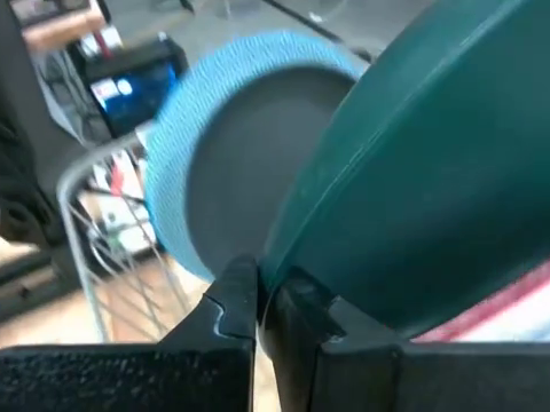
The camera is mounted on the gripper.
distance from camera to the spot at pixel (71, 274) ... 15 in
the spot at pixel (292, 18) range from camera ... 117 in
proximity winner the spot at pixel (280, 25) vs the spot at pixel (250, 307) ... The spot at pixel (250, 307)
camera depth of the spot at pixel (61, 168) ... 12 in
